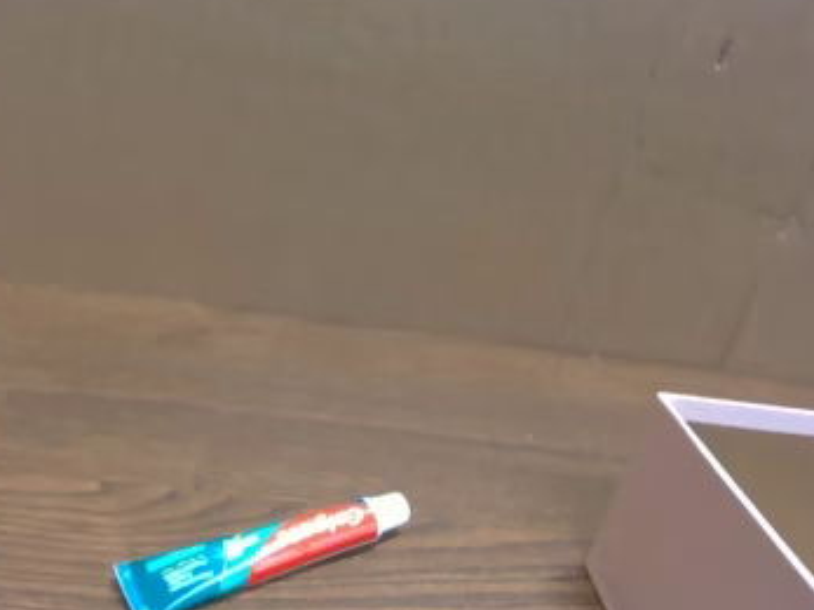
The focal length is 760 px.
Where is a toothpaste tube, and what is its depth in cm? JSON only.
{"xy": [174, 580], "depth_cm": 32.8}
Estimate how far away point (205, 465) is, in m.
0.423
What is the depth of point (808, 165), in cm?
56.0
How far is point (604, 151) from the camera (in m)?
0.554
